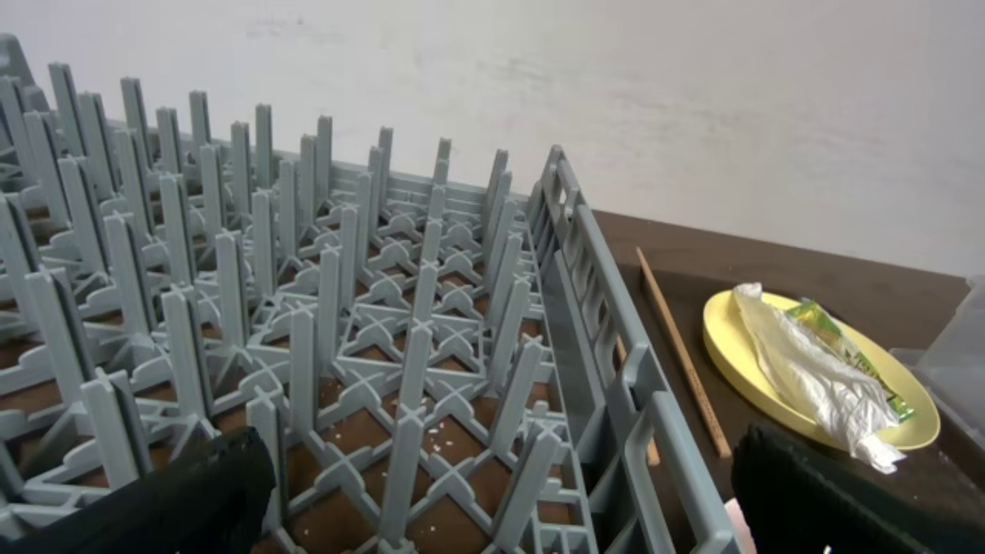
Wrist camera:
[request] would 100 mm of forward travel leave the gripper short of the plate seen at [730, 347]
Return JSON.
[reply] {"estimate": true}
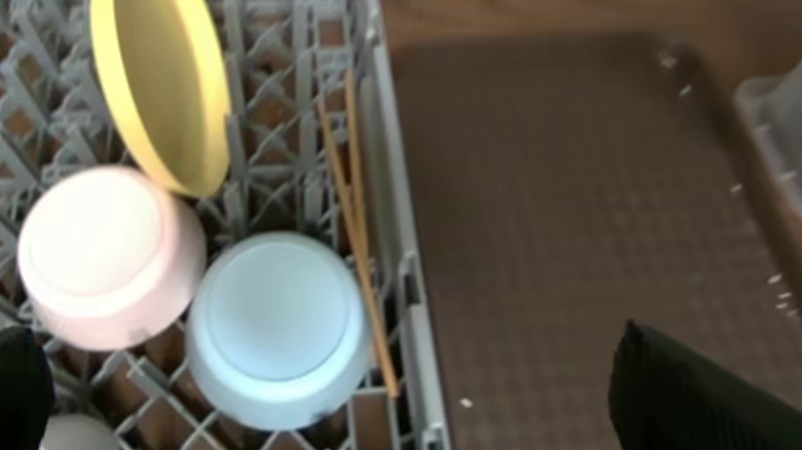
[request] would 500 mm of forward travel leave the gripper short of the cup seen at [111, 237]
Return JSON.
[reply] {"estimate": false}
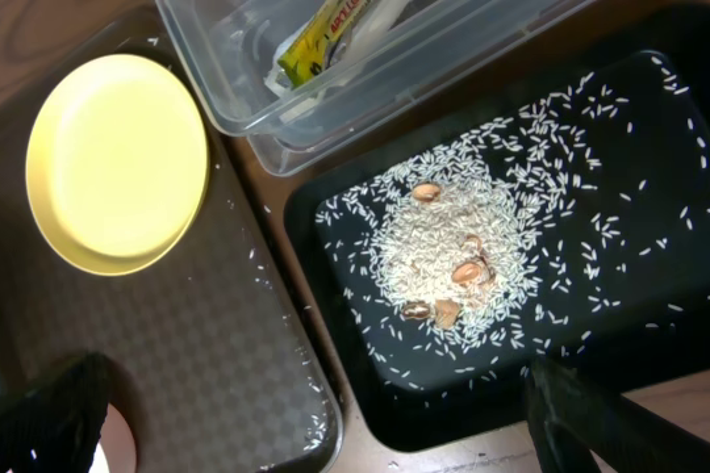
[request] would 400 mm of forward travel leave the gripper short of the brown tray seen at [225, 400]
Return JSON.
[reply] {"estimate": false}
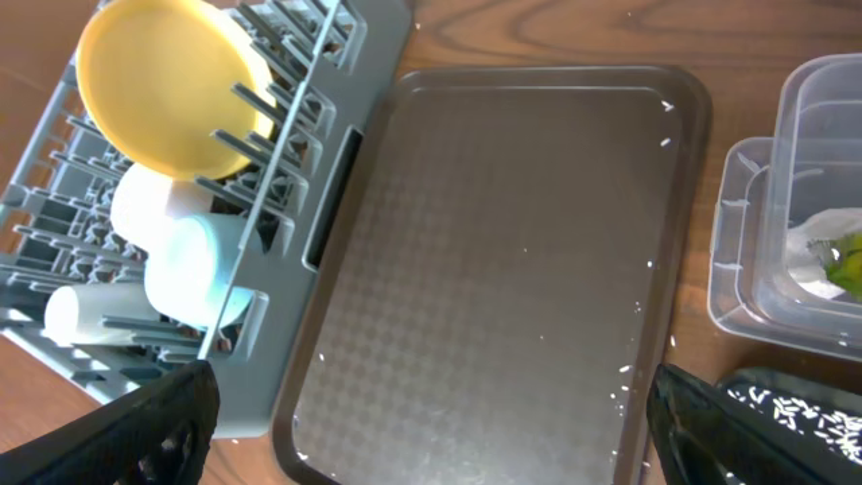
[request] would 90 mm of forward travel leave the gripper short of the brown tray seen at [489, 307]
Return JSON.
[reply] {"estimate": true}
